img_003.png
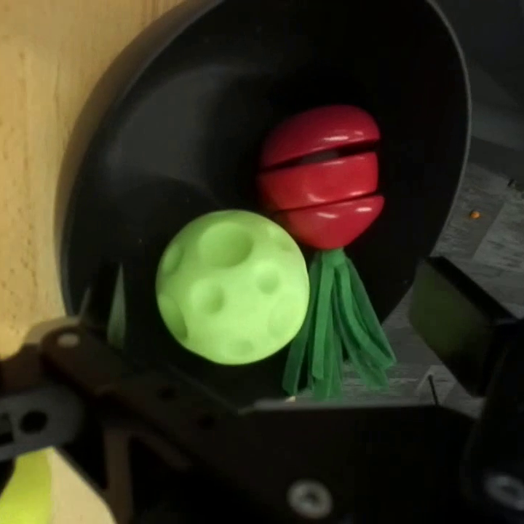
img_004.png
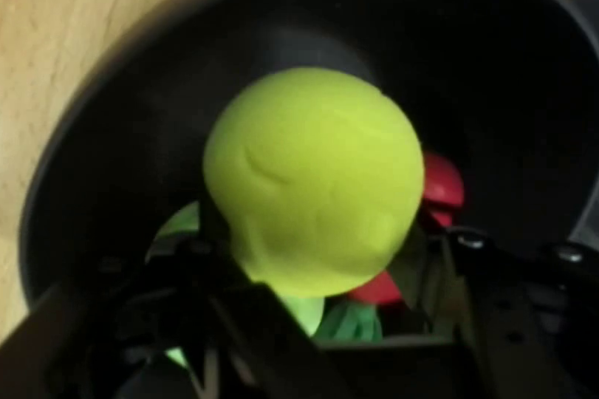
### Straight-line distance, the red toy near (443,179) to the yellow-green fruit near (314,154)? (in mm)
about 82 mm

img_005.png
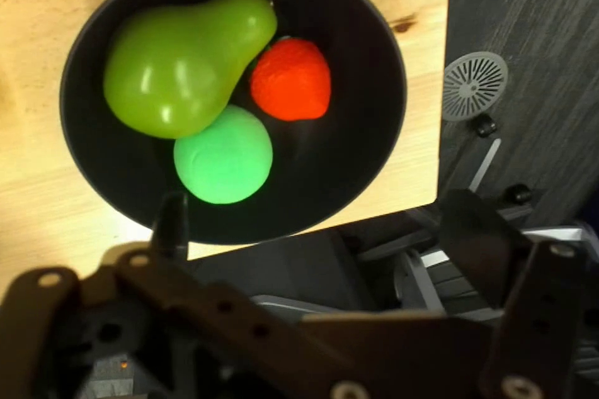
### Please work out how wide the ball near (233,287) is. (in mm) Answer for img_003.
about 63 mm

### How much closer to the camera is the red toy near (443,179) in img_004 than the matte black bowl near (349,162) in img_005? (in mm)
88 mm

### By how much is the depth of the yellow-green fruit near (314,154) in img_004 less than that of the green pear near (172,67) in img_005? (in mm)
82 mm

